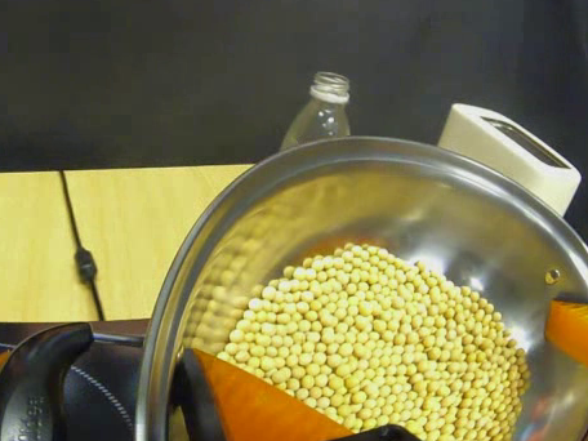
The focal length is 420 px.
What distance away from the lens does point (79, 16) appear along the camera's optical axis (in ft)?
1.392

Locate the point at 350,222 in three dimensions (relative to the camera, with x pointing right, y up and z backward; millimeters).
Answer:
(34, -2, -244)

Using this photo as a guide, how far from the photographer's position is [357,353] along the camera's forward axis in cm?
19.9

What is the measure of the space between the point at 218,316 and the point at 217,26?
50.3 cm

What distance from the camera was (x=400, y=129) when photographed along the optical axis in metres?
0.829

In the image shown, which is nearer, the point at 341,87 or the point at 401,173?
the point at 401,173

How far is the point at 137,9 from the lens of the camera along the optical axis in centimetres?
45.8

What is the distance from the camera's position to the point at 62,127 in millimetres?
519

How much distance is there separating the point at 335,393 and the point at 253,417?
0.297ft

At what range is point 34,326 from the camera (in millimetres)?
249

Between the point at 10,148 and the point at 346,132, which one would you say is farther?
the point at 10,148

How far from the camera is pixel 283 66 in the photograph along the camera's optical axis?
61.8 centimetres

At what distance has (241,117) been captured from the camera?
2.131ft

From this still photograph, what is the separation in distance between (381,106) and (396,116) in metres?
0.054

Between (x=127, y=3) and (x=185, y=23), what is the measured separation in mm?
89

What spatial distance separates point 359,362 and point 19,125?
567 mm

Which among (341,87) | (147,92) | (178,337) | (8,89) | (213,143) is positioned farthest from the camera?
(213,143)

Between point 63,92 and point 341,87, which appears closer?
point 341,87

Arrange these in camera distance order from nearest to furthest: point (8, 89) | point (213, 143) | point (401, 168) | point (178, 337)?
1. point (178, 337)
2. point (401, 168)
3. point (8, 89)
4. point (213, 143)

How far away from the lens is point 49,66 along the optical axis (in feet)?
1.476

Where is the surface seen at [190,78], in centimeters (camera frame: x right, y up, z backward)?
(-14.3, 23.8, -56.4)

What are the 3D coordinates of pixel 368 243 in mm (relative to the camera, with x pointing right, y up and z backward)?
(47, -16, -254)

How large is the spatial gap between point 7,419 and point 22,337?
0.203 metres
